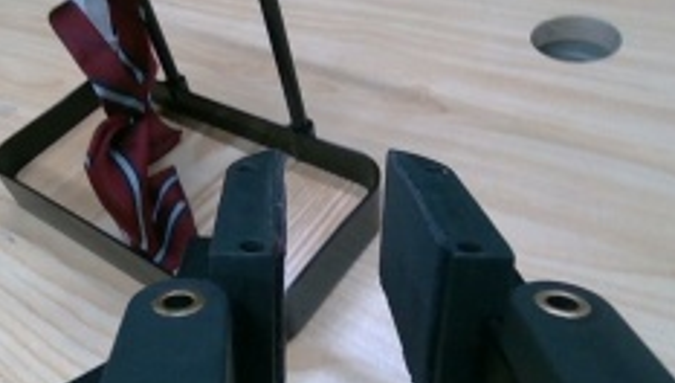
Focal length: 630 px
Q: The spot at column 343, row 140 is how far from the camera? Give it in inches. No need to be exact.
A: 14 in.
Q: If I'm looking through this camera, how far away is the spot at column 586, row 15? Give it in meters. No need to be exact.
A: 0.40 m.
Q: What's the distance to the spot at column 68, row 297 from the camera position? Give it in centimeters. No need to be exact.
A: 29 cm.
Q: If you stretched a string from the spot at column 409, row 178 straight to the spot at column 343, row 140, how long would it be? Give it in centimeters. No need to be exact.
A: 25 cm.
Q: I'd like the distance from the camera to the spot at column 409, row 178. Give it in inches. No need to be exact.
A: 4 in.
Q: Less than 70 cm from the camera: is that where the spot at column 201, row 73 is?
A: Yes.
